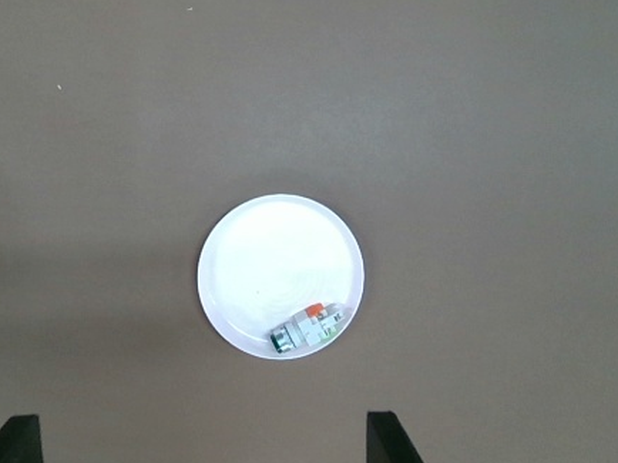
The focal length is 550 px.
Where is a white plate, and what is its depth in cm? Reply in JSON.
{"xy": [281, 255], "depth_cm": 62.1}
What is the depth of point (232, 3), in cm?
60.2
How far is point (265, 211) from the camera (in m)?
0.616
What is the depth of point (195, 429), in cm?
63.7
